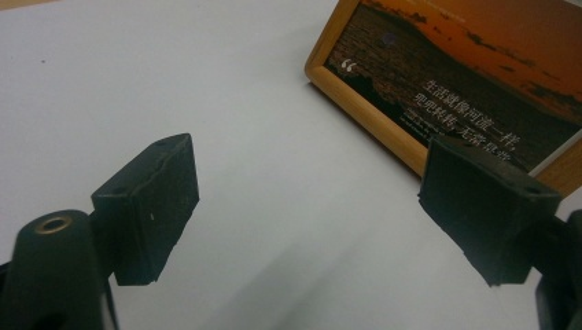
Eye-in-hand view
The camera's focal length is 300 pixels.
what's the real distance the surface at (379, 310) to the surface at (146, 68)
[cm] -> 22.4 cm
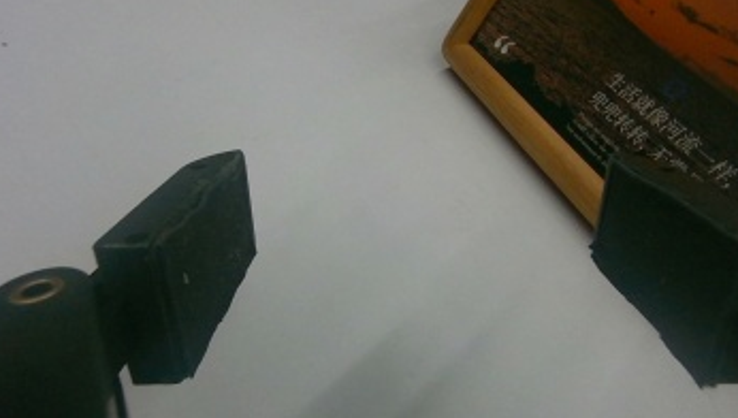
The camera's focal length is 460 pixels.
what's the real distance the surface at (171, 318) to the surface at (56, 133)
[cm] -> 15.7 cm
